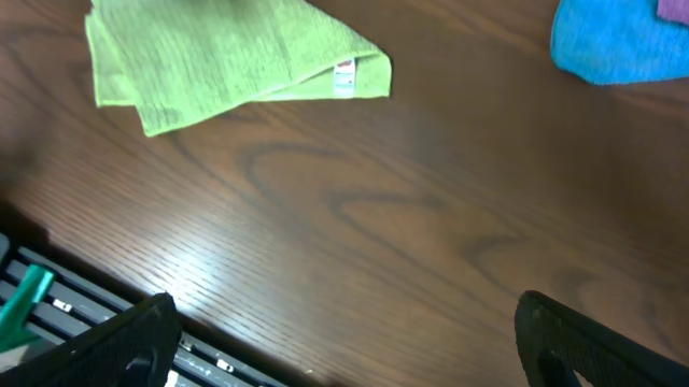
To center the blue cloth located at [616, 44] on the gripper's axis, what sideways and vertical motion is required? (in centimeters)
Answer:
right by 27.8 centimeters; up by 6.2 centimeters
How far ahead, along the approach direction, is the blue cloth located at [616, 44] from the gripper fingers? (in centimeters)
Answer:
approx. 31.4 centimeters
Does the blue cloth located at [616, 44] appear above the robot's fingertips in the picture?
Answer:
yes
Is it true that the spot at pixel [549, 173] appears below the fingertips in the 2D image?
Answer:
no
